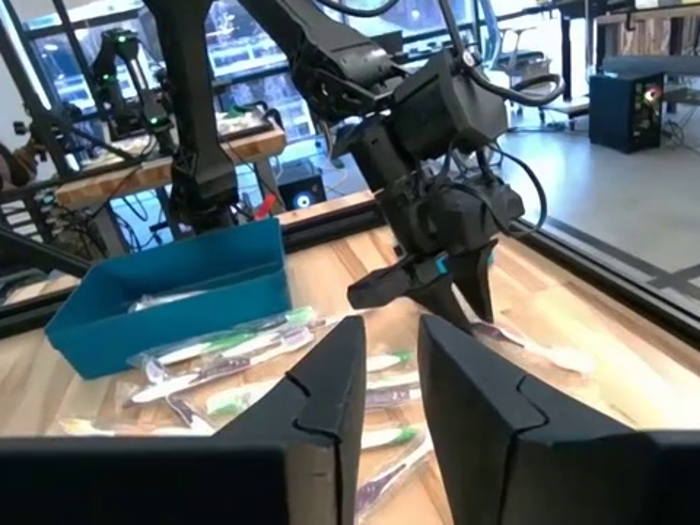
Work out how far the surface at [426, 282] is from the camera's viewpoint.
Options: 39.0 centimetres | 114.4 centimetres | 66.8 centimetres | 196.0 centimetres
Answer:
39.0 centimetres
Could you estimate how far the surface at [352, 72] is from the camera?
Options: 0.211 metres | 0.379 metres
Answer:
0.379 metres
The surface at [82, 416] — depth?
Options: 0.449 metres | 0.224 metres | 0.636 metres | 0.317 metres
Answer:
0.449 metres
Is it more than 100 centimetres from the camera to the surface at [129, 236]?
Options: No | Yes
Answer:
Yes
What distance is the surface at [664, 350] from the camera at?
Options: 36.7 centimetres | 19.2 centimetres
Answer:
36.7 centimetres
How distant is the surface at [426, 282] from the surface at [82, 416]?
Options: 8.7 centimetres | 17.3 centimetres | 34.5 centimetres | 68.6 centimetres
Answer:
34.5 centimetres
